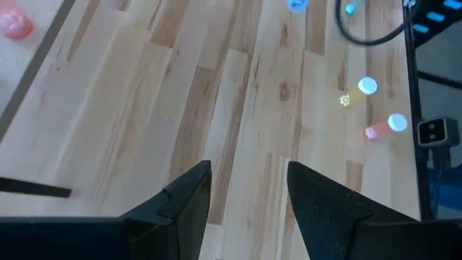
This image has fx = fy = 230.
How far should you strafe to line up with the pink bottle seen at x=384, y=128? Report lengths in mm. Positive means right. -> +225
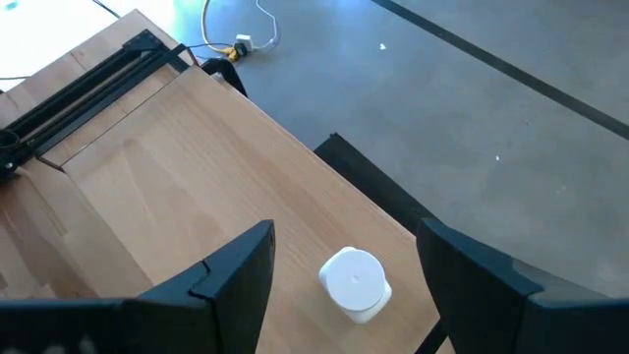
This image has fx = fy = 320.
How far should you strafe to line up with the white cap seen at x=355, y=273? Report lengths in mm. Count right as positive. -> +12
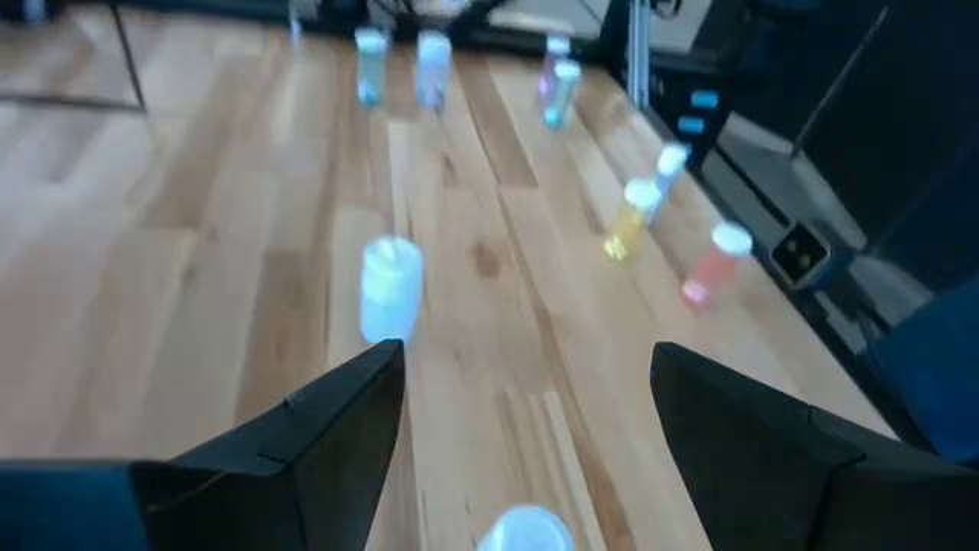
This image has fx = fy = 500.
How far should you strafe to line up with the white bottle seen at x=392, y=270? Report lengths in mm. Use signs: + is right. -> -63
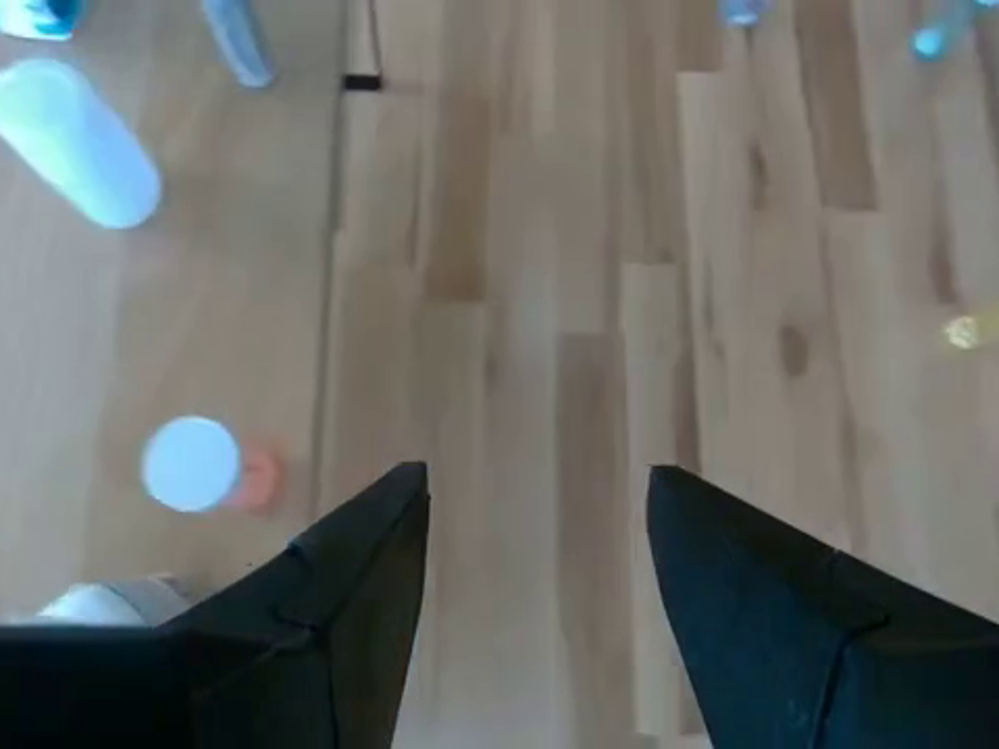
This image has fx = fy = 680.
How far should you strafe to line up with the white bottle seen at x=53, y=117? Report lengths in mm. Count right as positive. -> -151
